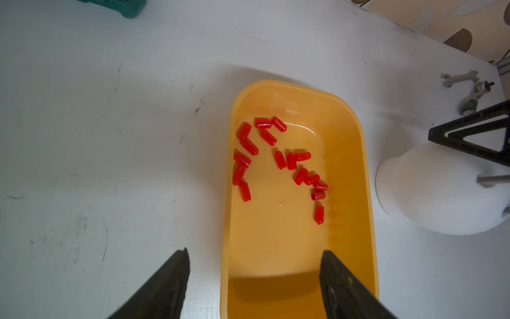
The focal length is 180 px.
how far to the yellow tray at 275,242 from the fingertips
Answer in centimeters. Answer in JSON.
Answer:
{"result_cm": 14.1}
